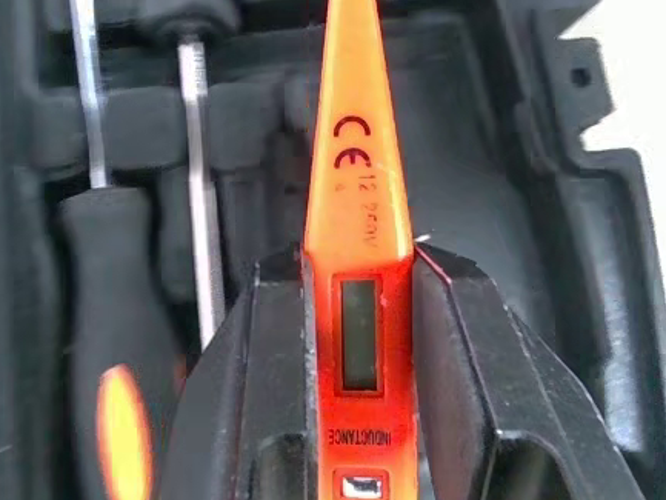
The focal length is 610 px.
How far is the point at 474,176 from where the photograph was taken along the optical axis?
0.506 ft

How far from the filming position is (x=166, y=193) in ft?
0.447

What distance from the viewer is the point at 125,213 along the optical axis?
0.132m

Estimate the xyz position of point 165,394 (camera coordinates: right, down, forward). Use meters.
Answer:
(-0.035, 0.030, 0.126)

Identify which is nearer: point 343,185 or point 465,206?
point 343,185

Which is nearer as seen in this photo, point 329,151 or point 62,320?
point 329,151

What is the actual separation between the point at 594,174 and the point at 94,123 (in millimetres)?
114

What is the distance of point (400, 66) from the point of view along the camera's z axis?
0.157 meters

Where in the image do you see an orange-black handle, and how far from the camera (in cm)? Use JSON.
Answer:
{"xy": [117, 400], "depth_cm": 12.3}

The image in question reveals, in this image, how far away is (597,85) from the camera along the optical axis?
140 millimetres

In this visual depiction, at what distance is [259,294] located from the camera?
7.9cm

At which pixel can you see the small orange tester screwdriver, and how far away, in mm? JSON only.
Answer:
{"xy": [346, 154], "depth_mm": 91}

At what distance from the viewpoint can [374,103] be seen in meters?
0.092

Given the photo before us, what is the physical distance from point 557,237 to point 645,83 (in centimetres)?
6.0

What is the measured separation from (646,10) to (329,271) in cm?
14.2

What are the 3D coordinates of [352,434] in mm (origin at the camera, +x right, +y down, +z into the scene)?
(3, 27, 90)

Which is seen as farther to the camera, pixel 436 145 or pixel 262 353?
pixel 436 145

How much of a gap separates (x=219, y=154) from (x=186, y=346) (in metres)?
0.043

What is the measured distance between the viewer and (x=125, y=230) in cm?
13.1
